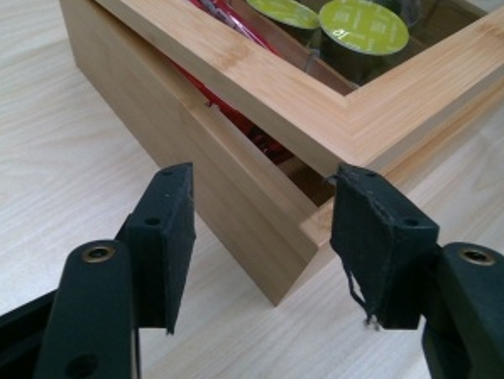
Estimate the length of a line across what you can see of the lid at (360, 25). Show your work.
Real span ≈ 5.2 cm
Edges: (320, 12), (406, 41)
Apparent span = √((406 − 320)² + (41 − 12)²) = 91 px
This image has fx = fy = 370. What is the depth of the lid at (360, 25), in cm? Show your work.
Depth = focal length × real span ÷ apparent span = 370 × 5.2 ÷ 91 = 21.1 cm
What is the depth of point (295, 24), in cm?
21.5
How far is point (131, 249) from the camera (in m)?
0.075
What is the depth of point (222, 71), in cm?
11.7
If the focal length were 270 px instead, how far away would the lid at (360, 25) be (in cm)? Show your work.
Depth = focal length × real span ÷ apparent span = 270 × 5.2 ÷ 91 = 15.4 cm
